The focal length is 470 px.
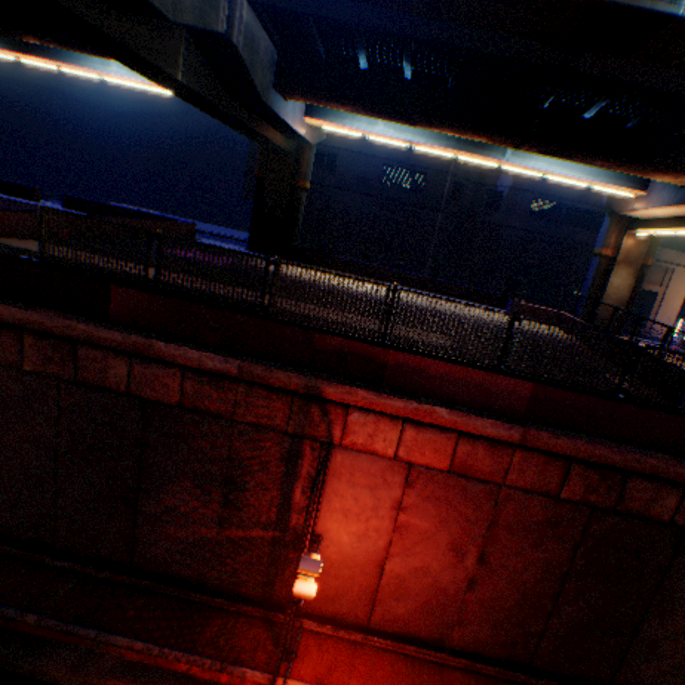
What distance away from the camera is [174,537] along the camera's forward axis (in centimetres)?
1142

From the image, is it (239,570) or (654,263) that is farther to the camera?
(654,263)

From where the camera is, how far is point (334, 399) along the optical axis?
32.3 ft

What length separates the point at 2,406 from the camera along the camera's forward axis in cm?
1132

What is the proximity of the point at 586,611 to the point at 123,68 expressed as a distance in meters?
30.7

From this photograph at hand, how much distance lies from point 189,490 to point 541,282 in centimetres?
3984

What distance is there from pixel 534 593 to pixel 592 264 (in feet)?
82.0

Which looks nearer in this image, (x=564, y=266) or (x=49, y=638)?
(x=49, y=638)

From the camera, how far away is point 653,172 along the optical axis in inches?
746

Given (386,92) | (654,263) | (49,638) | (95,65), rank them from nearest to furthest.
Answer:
(49,638), (386,92), (95,65), (654,263)

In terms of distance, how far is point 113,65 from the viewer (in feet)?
86.1

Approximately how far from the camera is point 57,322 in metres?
10.4

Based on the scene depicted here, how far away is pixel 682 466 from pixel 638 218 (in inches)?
884

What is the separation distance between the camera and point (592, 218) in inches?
1531

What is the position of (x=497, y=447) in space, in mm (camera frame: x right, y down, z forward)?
(3288, 2223, 9688)

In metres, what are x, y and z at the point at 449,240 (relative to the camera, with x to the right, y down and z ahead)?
(9.55, -8.78, 41.79)

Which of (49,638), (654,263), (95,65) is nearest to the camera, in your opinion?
(49,638)

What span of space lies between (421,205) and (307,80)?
2190 cm

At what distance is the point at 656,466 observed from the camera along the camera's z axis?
9095 mm

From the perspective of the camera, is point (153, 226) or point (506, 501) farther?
point (153, 226)

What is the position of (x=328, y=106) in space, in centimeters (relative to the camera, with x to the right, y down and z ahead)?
(-52, -1008, 2124)

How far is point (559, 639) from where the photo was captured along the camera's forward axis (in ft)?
34.4

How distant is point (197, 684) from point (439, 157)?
1516 inches
